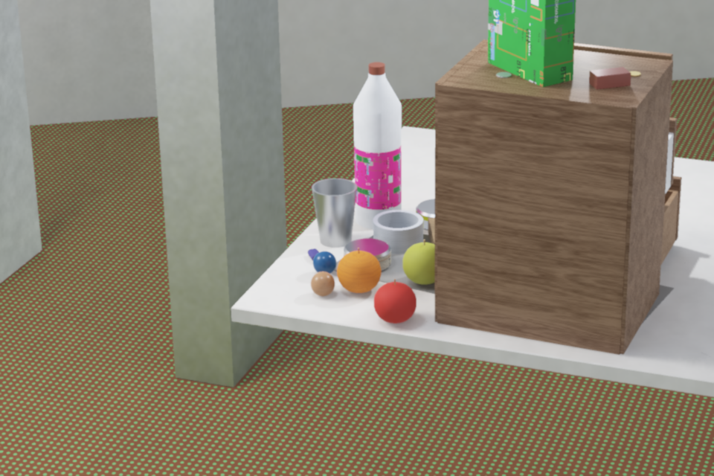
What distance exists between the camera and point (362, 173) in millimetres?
3289

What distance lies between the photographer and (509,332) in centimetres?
292.1

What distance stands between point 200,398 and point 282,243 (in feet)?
1.64

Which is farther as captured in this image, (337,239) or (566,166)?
(337,239)

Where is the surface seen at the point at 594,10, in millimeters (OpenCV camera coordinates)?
(867, -829, 6439)

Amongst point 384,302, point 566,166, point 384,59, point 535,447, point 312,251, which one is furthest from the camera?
point 384,59

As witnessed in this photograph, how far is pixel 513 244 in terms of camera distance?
2853 millimetres

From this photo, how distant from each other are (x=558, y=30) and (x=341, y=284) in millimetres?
623

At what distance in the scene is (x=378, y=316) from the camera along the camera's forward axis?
2965 millimetres

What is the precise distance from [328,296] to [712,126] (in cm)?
337.8

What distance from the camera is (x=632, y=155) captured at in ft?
8.91

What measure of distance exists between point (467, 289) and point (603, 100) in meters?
0.41

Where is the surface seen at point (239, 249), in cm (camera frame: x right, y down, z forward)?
(-29.4, 2.9, 443.4)

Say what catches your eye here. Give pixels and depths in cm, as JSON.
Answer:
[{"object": "block", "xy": [610, 78], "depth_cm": 275.8}]

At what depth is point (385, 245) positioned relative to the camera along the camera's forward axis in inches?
124.90

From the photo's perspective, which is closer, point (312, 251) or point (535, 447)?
point (312, 251)

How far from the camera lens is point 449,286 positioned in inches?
115.42

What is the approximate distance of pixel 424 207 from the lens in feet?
10.92
